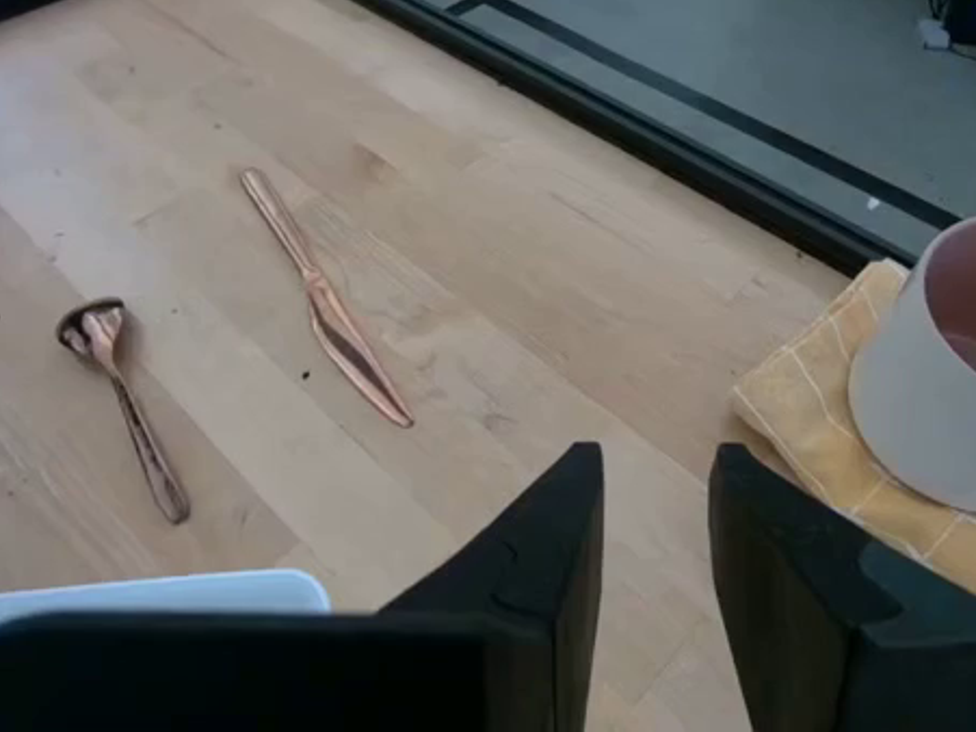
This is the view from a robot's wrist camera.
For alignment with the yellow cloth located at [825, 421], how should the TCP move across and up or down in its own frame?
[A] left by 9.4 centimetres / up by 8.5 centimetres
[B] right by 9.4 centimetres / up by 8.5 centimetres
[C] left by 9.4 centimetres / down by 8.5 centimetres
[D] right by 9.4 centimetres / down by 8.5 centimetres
D
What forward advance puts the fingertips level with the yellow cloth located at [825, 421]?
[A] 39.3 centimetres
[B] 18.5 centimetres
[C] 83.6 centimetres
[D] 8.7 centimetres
B
